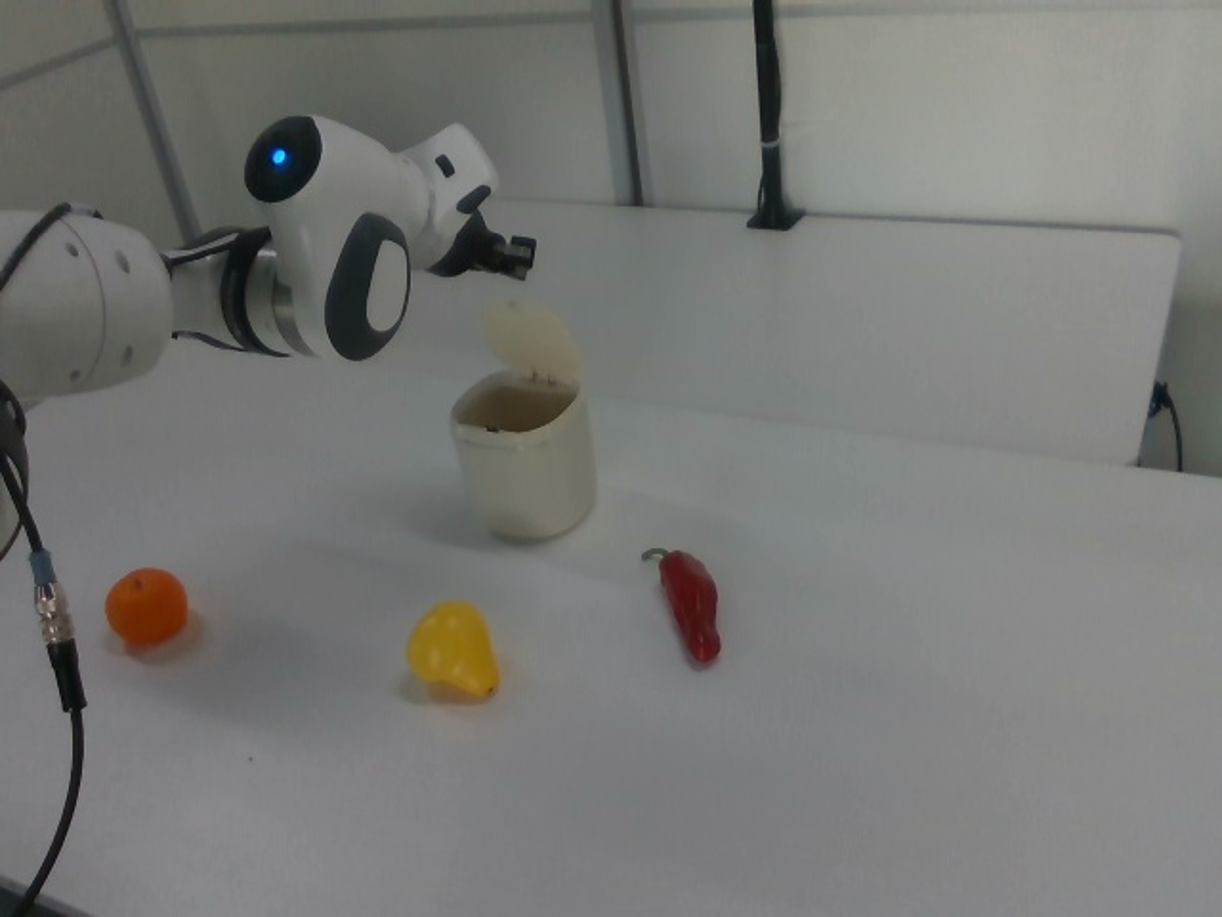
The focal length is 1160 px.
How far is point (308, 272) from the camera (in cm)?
86.5
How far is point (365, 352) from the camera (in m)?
0.911
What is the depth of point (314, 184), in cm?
84.1
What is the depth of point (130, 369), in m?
0.703
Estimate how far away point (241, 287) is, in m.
0.897
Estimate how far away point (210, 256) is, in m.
0.907
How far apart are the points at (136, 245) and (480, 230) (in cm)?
38.7
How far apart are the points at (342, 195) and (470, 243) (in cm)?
18.2
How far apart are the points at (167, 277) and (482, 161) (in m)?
0.330
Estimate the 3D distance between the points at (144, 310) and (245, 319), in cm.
21.6
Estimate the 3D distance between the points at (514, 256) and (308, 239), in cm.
26.2
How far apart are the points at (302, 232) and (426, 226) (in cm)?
12.7
